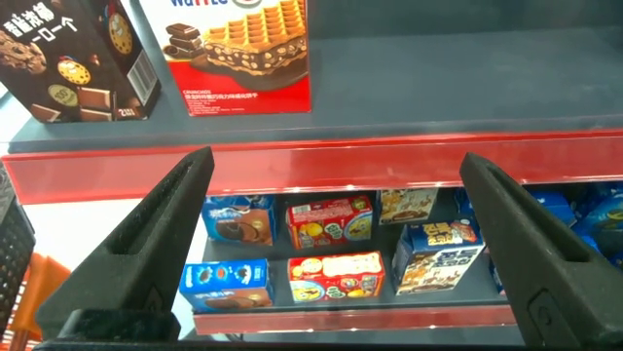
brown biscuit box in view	Yes
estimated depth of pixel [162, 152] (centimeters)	22.3
